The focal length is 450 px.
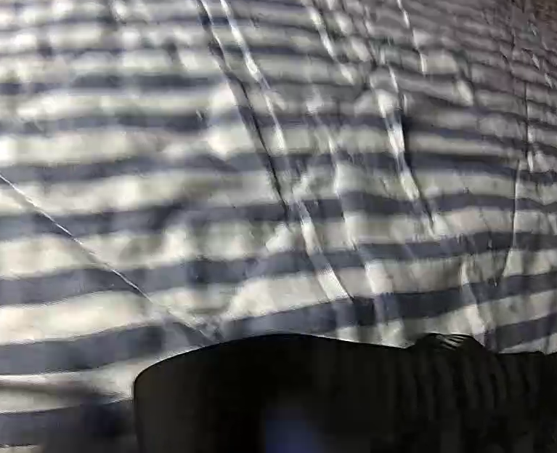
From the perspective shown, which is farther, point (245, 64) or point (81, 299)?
point (245, 64)

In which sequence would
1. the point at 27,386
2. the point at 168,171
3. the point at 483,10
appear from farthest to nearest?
the point at 483,10, the point at 168,171, the point at 27,386

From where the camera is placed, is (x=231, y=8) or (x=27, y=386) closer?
(x=27, y=386)

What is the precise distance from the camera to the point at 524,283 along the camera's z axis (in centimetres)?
22.5

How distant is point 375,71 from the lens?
258 mm

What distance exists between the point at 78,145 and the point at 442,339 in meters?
0.177

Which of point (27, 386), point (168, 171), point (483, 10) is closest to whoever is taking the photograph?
point (27, 386)

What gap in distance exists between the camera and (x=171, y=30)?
0.221 metres

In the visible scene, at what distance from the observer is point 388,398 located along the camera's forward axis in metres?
0.162

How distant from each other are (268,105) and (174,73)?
48mm

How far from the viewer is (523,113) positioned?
30.8 cm

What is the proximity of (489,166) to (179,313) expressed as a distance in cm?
20.7

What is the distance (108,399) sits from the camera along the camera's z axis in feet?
0.435

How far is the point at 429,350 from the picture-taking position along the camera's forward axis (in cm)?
17.8

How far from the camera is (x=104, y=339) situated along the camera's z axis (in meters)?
0.143

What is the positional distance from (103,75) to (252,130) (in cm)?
7.5

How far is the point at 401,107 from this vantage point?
0.820 ft

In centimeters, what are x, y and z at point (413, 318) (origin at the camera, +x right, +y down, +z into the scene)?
(6.0, 3.8, 18.8)

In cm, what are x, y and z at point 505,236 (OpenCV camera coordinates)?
(13.1, 0.2, 23.5)

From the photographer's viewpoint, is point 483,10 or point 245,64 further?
point 483,10

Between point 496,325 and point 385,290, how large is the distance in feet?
0.231

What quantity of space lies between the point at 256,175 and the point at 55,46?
121mm

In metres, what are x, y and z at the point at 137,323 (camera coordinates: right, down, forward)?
(-0.049, 0.034, 0.149)
